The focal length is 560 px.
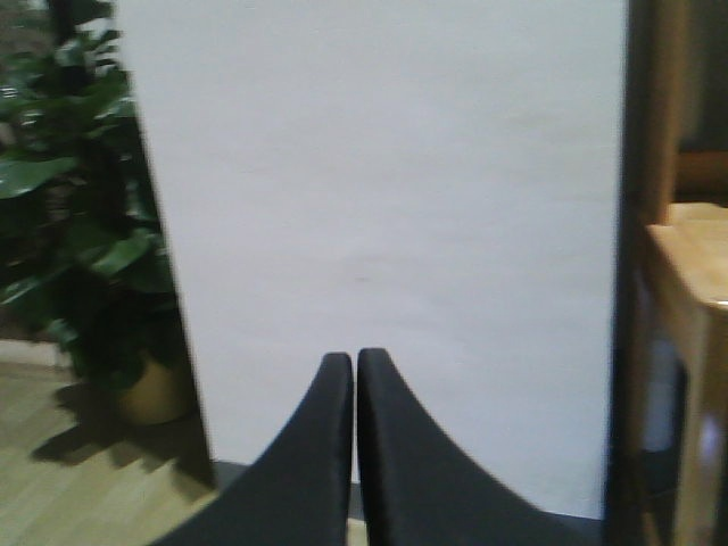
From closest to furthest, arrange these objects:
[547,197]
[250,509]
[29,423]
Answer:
1. [250,509]
2. [547,197]
3. [29,423]

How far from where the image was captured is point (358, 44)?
96.8cm

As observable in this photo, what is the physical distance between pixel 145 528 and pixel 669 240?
1.350 metres

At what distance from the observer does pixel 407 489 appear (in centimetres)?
7.0

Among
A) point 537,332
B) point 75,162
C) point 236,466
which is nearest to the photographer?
point 537,332

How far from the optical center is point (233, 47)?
1.037 metres

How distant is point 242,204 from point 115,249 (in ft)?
1.352

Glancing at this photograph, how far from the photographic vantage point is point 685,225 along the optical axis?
91.9cm

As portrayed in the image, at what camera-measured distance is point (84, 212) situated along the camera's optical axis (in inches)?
57.42

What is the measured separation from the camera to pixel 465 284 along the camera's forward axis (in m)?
1.069

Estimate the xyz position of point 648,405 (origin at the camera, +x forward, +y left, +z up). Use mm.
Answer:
(1319, -682, -361)

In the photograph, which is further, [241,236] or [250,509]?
[241,236]

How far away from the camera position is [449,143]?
984 millimetres

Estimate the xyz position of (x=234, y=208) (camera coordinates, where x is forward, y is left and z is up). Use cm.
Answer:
(116.6, 24.4, 8.4)

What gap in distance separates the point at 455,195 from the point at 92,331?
3.507 ft

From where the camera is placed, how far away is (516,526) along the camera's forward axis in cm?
6.1

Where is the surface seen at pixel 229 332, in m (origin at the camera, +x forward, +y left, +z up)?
(1.295, 0.284, -0.191)

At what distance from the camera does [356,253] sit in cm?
111.2

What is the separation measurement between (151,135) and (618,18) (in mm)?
874

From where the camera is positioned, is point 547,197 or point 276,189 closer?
point 547,197

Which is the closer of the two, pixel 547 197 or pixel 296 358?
pixel 547 197

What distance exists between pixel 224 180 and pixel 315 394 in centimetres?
109.6

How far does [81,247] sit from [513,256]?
993 mm
